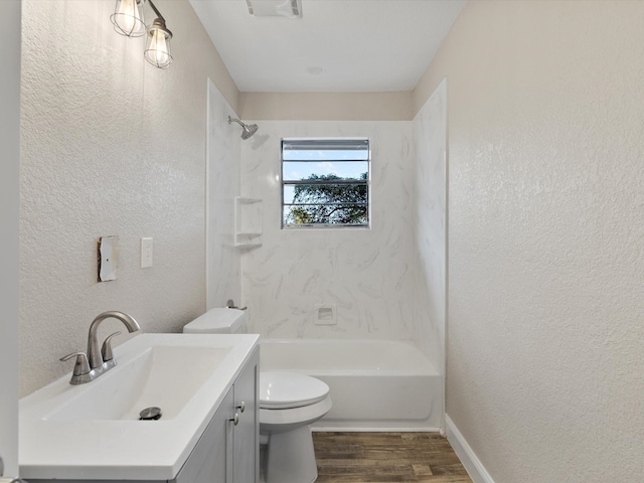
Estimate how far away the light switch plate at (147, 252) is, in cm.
141.6
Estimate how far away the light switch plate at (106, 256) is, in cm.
117.9
